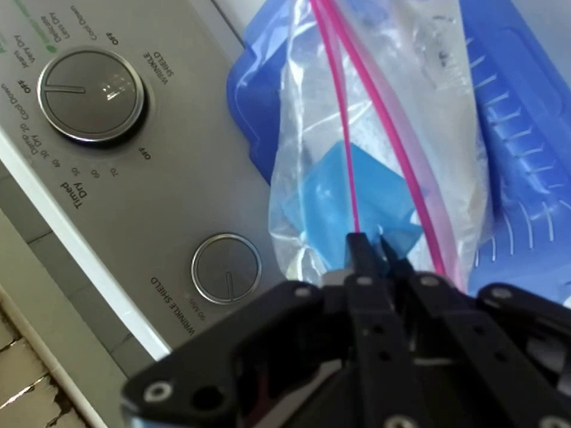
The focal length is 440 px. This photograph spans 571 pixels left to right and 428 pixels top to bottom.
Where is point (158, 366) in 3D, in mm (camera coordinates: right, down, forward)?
(-26, 32, 91)

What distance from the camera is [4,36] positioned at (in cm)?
31.6

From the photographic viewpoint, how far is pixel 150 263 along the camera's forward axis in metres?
0.320

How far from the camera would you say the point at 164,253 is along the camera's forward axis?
32.3 centimetres

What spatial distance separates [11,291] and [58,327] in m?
0.061

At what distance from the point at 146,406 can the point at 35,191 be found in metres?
0.298

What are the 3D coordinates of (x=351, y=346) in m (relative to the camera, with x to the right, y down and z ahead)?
(0.014, 0.028, 0.094)

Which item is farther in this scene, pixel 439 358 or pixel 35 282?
pixel 35 282

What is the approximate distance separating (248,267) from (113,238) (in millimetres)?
99

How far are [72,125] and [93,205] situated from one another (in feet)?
0.189

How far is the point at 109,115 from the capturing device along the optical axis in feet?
1.006

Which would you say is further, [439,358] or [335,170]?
[335,170]

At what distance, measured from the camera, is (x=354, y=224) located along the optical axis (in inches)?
6.64

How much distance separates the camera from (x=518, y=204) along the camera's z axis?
28.4 cm

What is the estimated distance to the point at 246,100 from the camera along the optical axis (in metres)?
0.324

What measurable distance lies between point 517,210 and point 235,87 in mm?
213

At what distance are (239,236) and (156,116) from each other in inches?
4.38

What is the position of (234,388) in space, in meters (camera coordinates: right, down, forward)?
(-0.010, 0.035, 0.088)

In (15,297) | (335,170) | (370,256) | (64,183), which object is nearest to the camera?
(370,256)

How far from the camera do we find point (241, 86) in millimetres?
318

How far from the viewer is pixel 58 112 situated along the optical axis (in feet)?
0.983

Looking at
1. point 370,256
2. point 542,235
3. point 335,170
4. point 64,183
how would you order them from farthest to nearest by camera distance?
1. point 64,183
2. point 542,235
3. point 335,170
4. point 370,256

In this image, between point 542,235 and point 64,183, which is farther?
point 64,183
